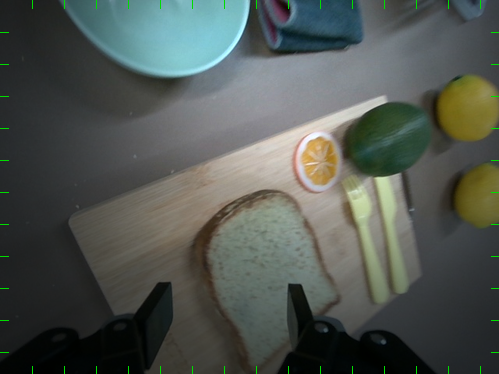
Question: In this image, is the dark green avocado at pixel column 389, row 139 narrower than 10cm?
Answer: Yep.

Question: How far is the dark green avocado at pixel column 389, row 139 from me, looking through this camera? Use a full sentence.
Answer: Seen from the camera, the dark green avocado at pixel column 389, row 139 lies at a depth of 26.5cm.

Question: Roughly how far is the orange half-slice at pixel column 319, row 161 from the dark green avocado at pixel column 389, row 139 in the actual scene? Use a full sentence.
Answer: The distance of the orange half-slice at pixel column 319, row 161 from the dark green avocado at pixel column 389, row 139 is about 6.5cm.

